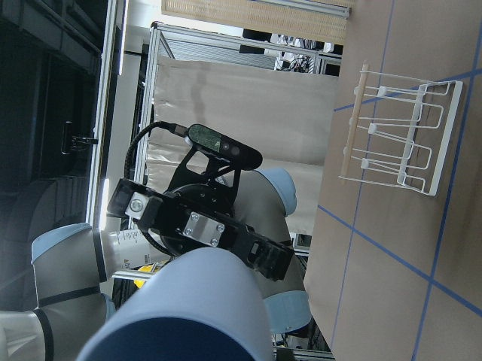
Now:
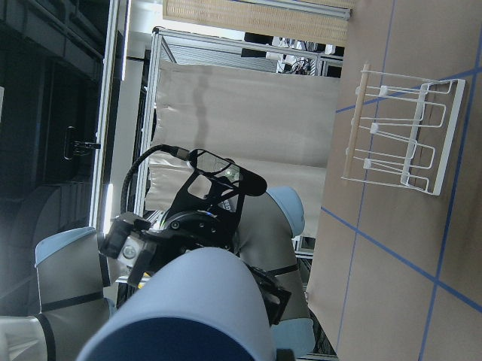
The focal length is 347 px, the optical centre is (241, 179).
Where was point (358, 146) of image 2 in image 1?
[355, 145]
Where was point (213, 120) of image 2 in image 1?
[211, 117]
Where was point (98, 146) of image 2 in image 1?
[95, 141]
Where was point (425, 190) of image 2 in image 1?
[421, 190]
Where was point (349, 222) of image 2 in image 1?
[346, 220]
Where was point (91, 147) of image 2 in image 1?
[88, 142]
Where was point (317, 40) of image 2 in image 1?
[316, 38]
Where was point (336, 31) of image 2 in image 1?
[335, 29]
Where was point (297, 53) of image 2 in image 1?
[296, 51]
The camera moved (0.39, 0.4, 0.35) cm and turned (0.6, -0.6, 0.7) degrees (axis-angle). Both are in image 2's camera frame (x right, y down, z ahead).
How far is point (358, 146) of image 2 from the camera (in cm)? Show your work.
Same point in image 1: (355, 145)
Lens distortion: small
Without the rotation = (355, 145) rotated by (-0.6, 0.6, -0.7) degrees = (359, 147)
Disparity in x = 359 - 358 = 1 px, too small to triangulate
Depth: about 114.5 cm
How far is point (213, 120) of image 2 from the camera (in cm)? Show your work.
Same point in image 1: (211, 117)
Lens distortion: small
Without the rotation = (211, 117) rotated by (-0.6, 0.6, -0.7) degrees = (214, 121)
Disparity in x = 214 - 213 = 1 px, too small to triangulate
Depth: about 199.6 cm
